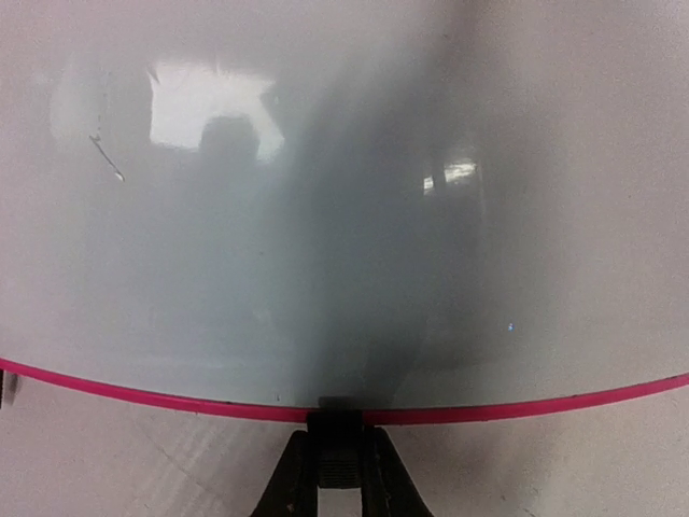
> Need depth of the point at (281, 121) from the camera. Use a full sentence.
Relative to the camera, the point at (281, 121) sits at a depth of 3.7 in.
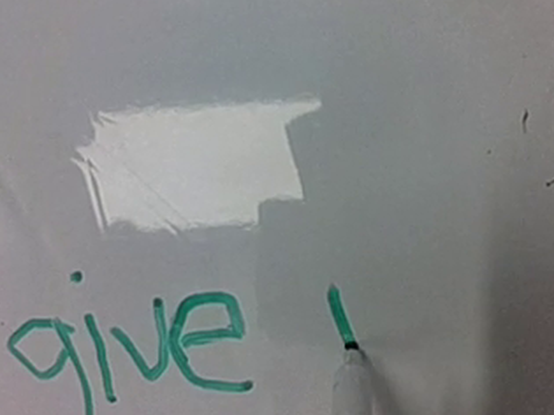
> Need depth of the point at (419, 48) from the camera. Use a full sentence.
Relative to the camera, the point at (419, 48) sits at a depth of 4.8 in.
